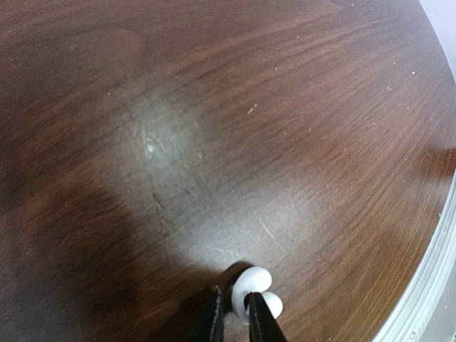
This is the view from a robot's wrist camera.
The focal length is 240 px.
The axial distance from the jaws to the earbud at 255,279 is 11 mm.
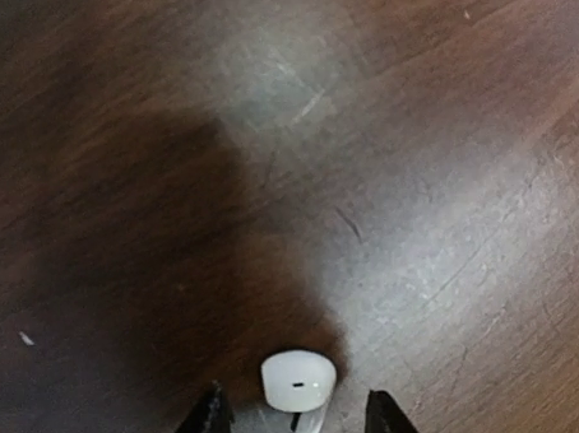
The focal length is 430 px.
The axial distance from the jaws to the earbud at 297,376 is 8 mm.
